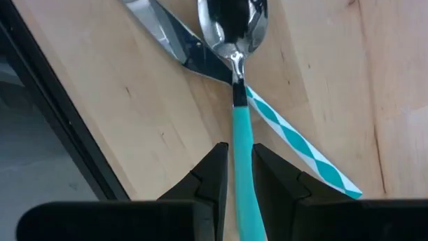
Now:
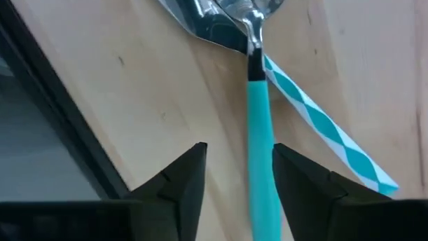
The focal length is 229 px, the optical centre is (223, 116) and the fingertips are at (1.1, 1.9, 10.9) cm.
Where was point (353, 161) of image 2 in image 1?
[323, 172]
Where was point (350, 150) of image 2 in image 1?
[320, 163]
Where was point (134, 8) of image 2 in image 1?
[140, 49]
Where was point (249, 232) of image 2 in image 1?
[237, 236]
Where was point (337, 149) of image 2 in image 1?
[309, 162]
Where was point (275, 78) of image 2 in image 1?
[255, 103]
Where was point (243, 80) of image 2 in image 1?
[229, 105]
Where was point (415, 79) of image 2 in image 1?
[370, 104]
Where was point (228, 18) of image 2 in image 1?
[217, 57]
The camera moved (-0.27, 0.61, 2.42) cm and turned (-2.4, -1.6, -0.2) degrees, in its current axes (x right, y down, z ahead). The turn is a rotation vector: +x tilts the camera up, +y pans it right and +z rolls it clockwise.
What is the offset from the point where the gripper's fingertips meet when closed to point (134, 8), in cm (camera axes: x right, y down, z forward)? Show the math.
Same point in image 1: (140, 49)
Lens distortion: small
Corrected for the turn = (140, 49) rotated by (2.4, 1.6, 0.2) degrees = (146, 39)
Disparity in y = 39 - 8 = 31 px
Pixels from centre = 39 - 116 = -77 px
Depth = (focal length · move down - pixels from centre · move ahead) / disparity = (229 · 0.61 - (-77) · 2.42) / 31 = (139.69 - (-186.34)) / 31 = 326.03 / 31 = 10.5 cm
Right of the camera = (x - centre x) · depth / focal length = (134 - 223) · 10.5 / 229 = -4.1 cm
Down from the camera = (y - centre y) · depth / focal length = (8 - 116) · 10.5 / 229 = -5.0 cm
From the fingertips = (right, down, depth) - fingertips = (-4.1, -5.0, 10.5) - (1.1, 1.9, 10.9) = (-5.2, -6.9, -0.4) cm
Would the fingertips close on that exact spot? no
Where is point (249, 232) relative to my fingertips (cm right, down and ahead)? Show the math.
Same point in image 1: (237, 236)
Lens distortion: small
Corrected for the turn = (237, 236) rotated by (2.4, 1.6, 0.2) degrees = (243, 224)
Disparity in y = 224 - 232 = -8 px, too small to triangulate
Depth ≈ 15.5 cm
Right of the camera ≈ 1.8 cm
Down from the camera ≈ 8.0 cm
From the fingertips = (right, down, depth) - fingertips = (1.8, 8.0, 15.5) - (1.1, 1.9, 10.9) = (0.7, 6.1, 4.6) cm
Would the fingertips close on that exact spot? no
